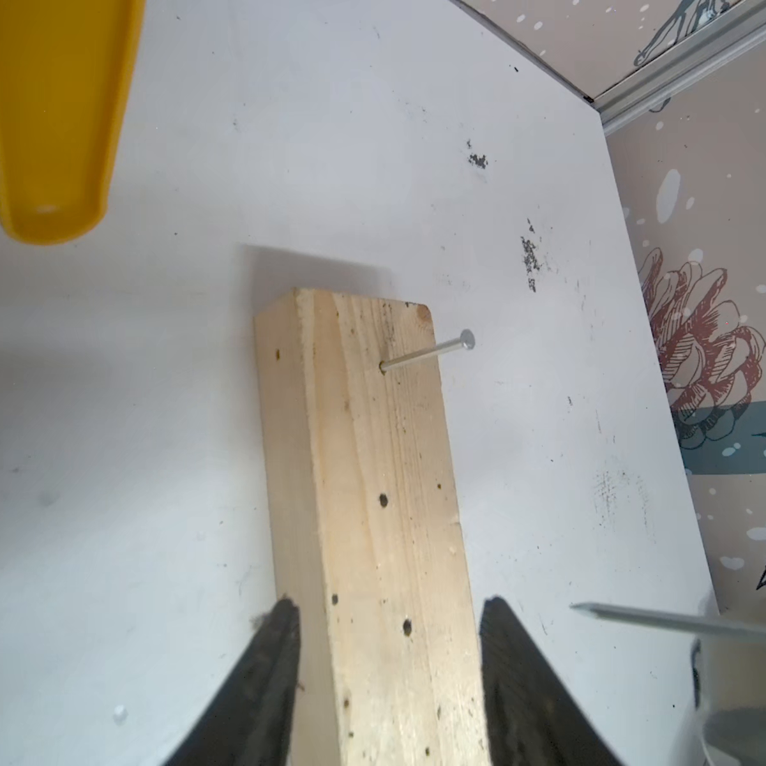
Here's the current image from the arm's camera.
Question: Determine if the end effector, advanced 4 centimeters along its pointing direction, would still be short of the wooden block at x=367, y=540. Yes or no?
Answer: yes

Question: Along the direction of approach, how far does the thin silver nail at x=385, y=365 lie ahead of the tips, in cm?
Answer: 11 centimeters.

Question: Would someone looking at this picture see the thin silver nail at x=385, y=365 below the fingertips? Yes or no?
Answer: No.

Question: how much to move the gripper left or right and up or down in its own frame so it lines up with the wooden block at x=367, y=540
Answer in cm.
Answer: Left by 1 centimeter, down by 4 centimeters.

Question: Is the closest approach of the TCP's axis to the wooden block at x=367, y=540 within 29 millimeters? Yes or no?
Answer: no

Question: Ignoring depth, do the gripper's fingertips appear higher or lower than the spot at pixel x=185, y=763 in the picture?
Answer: In the picture, the gripper's fingertips appear higher than the spot at pixel x=185, y=763.

